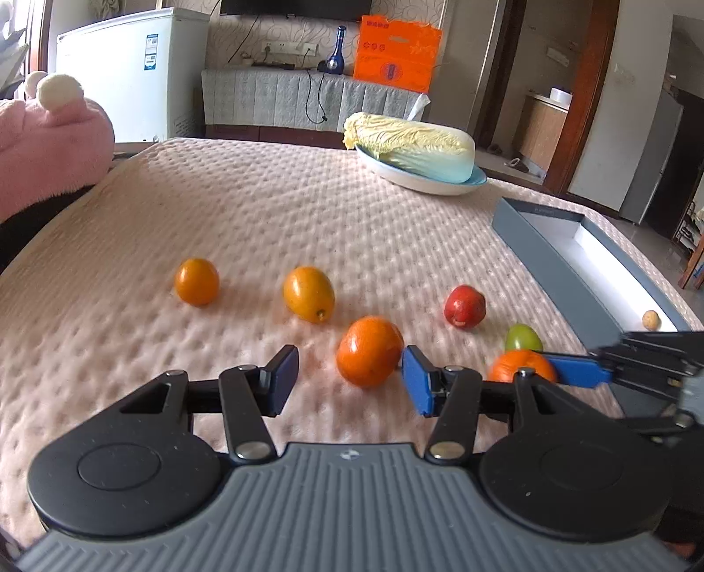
distance from camera to point (319, 99), in feet? Roughly is fine.
5
For this image, is point (396, 40) less than 3 ft away from the camera? (yes/no)
no
which one closer to camera, point (483, 40) or point (267, 347)?
point (267, 347)
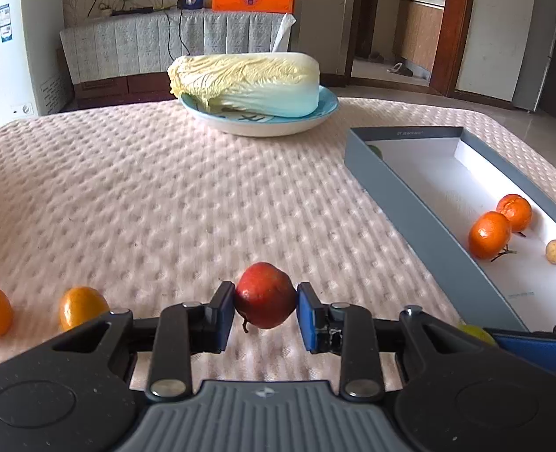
distance from camera to point (332, 207), in feet? Roughly is fine.
1
For this image, is point (314, 150) less than 2 ft away from the camera? (yes/no)
yes
which one closer to camera, point (135, 114) or point (410, 13)?
point (135, 114)
